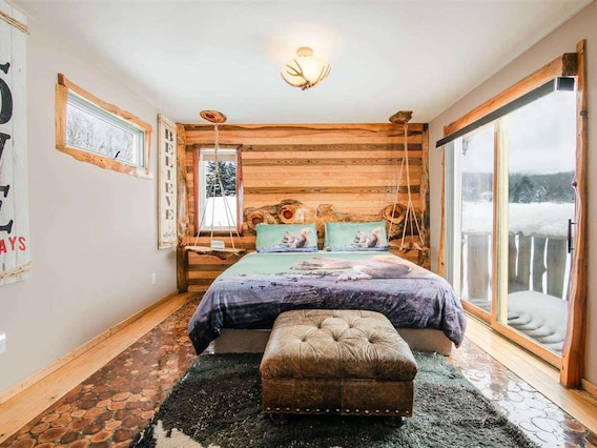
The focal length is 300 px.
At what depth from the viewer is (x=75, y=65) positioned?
233 cm

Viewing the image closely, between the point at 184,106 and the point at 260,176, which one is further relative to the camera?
the point at 260,176

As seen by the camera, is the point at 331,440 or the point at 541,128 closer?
the point at 331,440

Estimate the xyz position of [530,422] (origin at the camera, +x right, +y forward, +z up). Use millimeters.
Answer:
(1154, 1458, -985)

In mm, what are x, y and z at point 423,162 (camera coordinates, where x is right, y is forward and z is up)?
(1683, 3991, 828)

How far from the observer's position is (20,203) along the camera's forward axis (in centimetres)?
183

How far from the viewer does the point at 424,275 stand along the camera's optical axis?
228 centimetres

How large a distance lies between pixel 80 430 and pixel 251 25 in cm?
247

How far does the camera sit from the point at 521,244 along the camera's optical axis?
2.76m

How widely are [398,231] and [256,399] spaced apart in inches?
117

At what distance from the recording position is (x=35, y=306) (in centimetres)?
196

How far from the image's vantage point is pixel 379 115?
368 centimetres

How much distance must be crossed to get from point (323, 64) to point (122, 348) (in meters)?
2.65

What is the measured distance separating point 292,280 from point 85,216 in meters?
1.72

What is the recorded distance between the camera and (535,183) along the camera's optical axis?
8.04ft

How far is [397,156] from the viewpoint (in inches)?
158

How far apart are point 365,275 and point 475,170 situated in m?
1.88

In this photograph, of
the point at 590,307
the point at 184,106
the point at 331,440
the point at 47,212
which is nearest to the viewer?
the point at 331,440

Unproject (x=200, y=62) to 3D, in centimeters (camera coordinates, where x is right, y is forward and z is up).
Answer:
(-79, 245, 130)

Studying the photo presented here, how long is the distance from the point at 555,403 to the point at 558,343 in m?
0.79

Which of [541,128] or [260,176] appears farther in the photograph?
[260,176]

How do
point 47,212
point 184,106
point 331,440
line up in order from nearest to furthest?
point 331,440 → point 47,212 → point 184,106

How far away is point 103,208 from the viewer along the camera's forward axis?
2.63 metres
